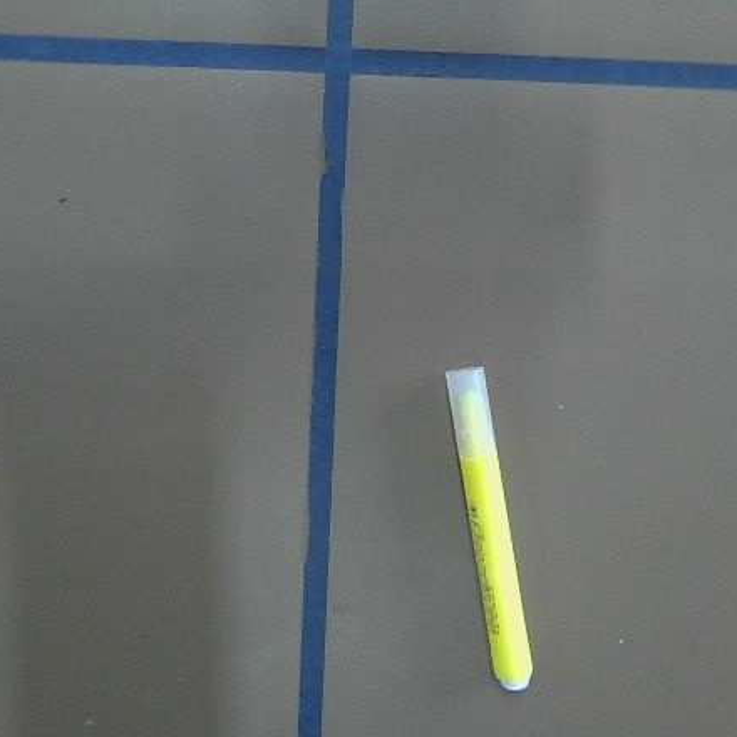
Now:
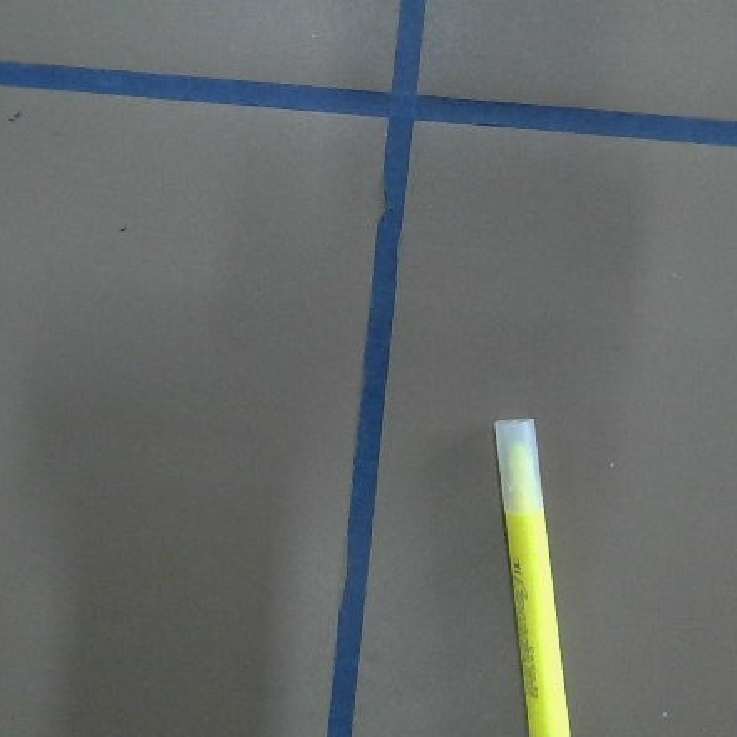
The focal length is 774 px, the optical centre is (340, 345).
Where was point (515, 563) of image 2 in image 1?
[471, 507]
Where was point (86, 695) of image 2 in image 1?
[59, 665]
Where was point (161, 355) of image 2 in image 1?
[110, 326]
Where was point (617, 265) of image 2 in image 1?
[557, 211]
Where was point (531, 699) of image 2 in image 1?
[494, 636]
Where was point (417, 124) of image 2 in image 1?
[354, 78]
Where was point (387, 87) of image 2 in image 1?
[322, 42]
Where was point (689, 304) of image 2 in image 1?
[629, 245]
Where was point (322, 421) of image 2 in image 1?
[276, 381]
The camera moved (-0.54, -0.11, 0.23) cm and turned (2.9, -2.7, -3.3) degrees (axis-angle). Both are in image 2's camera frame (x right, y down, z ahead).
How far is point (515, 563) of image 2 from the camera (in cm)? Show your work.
Match in image 1: (471, 507)
Lens distortion: small
Corrected for the turn = (471, 507) rotated by (-2.9, 2.7, 3.3) degrees = (500, 559)
Disparity in x = 500 - 515 = -15 px
Pixels from centre = 500 - 340 = 160 px
Depth = (focal length · move right - pixels from centre · move ahead) / disparity = (774 · (-0.54) - 160 · 0.23) / (-15) = (-417.96 - 36.8) / (-15) = -454.76 / (-15) = 30.3 cm
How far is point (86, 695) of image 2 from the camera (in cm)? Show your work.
Match in image 1: (59, 665)
Lens distortion: small
Corrected for the turn = (59, 665) rotated by (-2.9, 2.7, 3.3) degrees = (75, 690)
Disparity in x = 75 - 86 = -11 px
Pixels from centre = 75 - 340 = -265 px
Depth = (focal length · move right - pixels from centre · move ahead) / disparity = (774 · (-0.54) - (-265) · 0.23) / (-11) = (-417.96 - (-60.95)) / (-11) = -357.01 / (-11) = 32.5 cm
